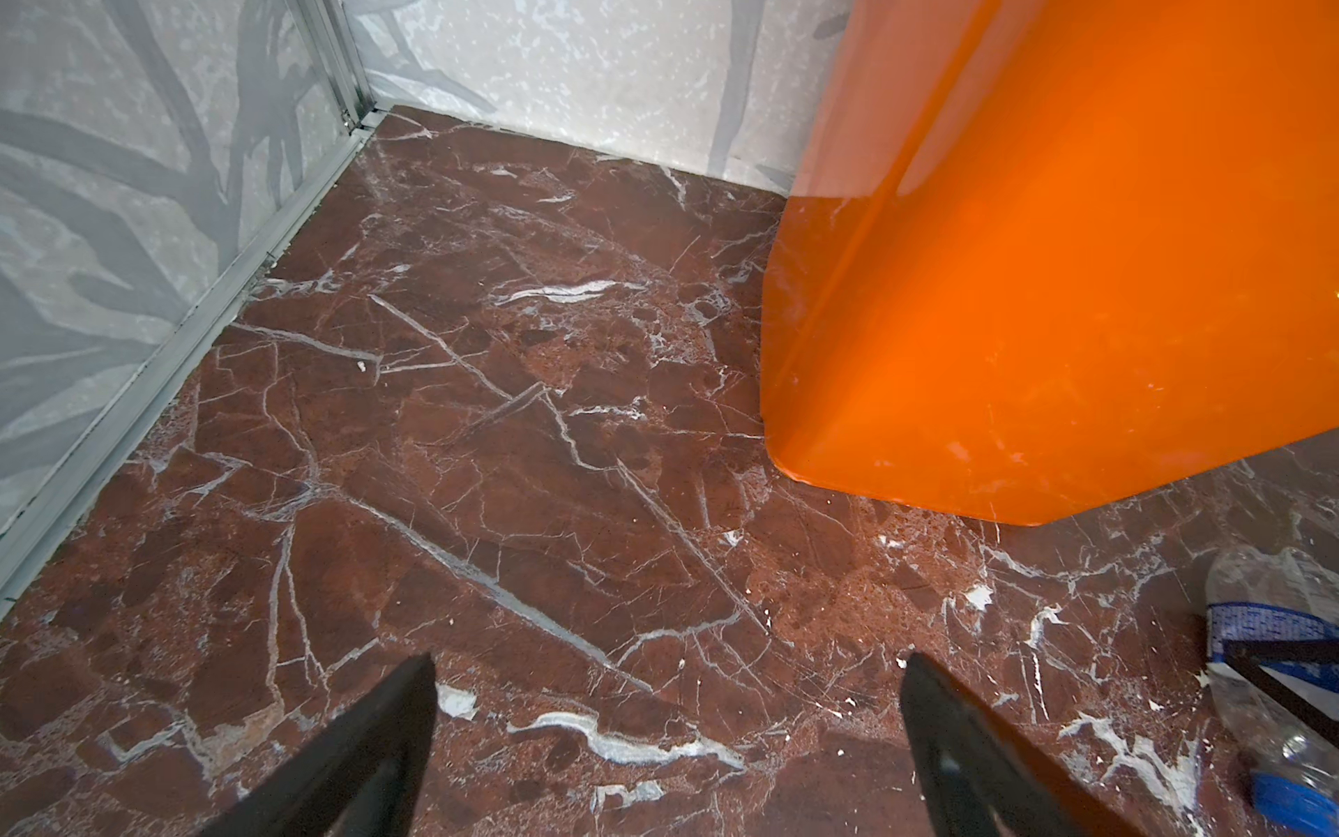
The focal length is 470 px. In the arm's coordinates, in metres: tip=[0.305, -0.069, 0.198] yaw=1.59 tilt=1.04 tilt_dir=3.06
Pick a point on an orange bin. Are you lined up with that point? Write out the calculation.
Orange bin: at (1053, 286)
Going straight down, the gripper lands at: (604, 718)
Error right in the picture: about 0.139 m
Error up in the picture: about 0.118 m
Picture right, in the arm's axes = (cos(yaw), sin(yaw)) = (cos(1.59), sin(1.59)) = (-0.019, 1.000)
Picture up, in the arm's axes = (-sin(yaw), cos(yaw)) = (-1.000, -0.019)
Move = error right * picture right + error up * picture up = 0.139 * (-0.019, 1.000) + 0.118 * (-1.000, -0.019) = (-0.121, 0.137) m
New position = tip + move = (0.305, -0.069) + (-0.121, 0.137) = (0.184, 0.068) m
Length of the move = sqrt((-0.121)^2 + 0.137^2) = 0.183 m
Lined up (within 0.02 m)? 0.183 >= 0.02, so no
